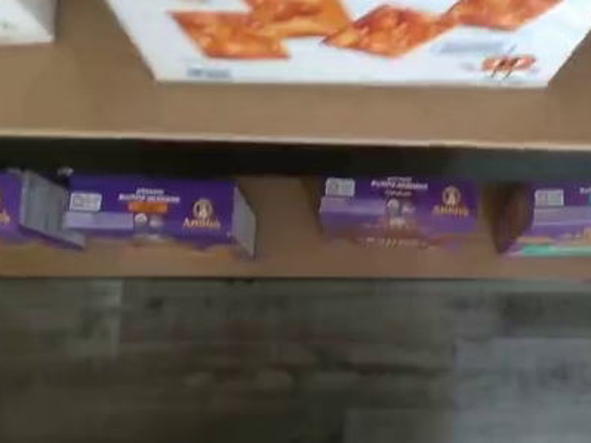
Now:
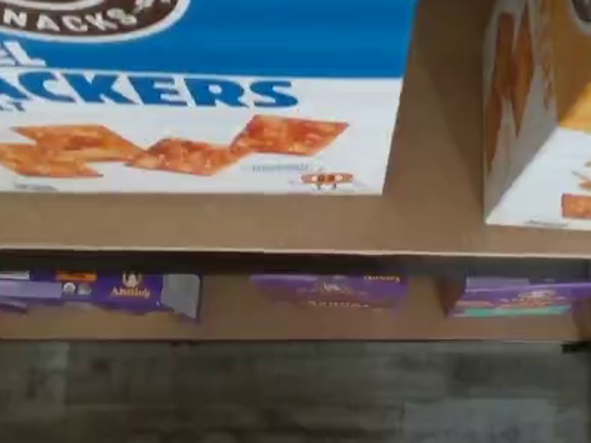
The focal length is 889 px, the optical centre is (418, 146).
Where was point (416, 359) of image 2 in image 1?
[467, 298]
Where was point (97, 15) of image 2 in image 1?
out of view
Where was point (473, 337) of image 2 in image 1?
[526, 276]
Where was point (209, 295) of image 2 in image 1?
[265, 233]
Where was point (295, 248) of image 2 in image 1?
[462, 139]
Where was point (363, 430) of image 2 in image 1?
[415, 367]
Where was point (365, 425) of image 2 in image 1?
[417, 363]
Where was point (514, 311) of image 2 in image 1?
[569, 250]
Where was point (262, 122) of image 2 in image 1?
out of view
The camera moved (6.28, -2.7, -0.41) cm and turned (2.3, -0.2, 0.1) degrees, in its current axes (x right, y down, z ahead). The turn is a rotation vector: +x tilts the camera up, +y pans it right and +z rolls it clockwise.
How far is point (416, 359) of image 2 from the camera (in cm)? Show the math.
Same point in image 1: (467, 298)
Lens distortion: small
Corrected for the turn = (467, 298) rotated by (-2.3, 0.2, -0.1) degrees = (471, 335)
Disparity in x = 471 − 416 = 55 px
Pixels from centre = 471 − 418 = 53 px
Depth = (focal length × move right − pixels from centre × move ahead) / disparity = (889 × 6.28 − 53 × (-0.41)) / 55 = (5582.92 − (-21.73)) / 55 = 5604.65 / 55 = 101.9 cm
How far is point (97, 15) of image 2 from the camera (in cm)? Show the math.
Same point in image 1: out of view, so can't triangulate
Depth ≈ 17.7 cm
